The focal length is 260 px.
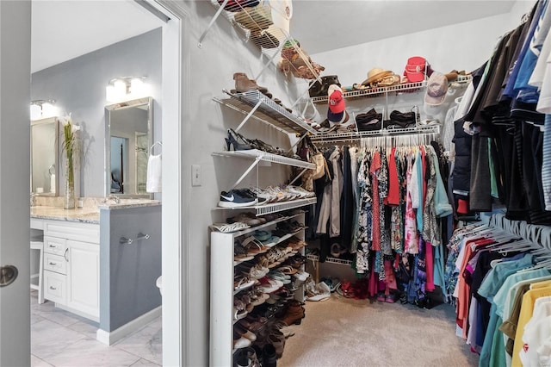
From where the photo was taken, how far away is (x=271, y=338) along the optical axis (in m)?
1.71

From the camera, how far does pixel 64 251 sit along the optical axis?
2199mm

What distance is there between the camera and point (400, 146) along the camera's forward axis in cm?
256

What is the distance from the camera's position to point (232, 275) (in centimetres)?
139

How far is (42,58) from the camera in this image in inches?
114

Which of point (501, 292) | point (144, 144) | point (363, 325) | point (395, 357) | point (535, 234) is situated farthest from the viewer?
point (144, 144)

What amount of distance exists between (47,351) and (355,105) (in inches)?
135

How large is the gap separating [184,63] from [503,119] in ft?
4.66

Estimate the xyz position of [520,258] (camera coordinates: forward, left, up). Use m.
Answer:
(1.27, -1.18, -0.36)

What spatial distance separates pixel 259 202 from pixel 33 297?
108 inches

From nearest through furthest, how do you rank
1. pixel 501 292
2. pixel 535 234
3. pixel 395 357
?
1. pixel 501 292
2. pixel 535 234
3. pixel 395 357

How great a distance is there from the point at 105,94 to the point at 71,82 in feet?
2.07

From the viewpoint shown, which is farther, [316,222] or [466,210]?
[316,222]

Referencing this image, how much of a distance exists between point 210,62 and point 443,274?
2476 millimetres

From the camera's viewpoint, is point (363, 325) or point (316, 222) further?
point (316, 222)

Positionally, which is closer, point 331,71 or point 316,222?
point 316,222

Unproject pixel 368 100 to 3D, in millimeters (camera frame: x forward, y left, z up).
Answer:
(2949, -1036, 930)

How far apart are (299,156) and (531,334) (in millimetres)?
1886

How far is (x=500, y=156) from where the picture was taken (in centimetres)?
118

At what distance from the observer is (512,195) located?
1034 millimetres

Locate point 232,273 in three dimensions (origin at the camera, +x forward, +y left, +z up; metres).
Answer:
(1.40, 0.23, -0.48)

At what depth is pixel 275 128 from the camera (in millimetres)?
2373

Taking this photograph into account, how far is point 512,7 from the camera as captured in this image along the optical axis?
230 centimetres
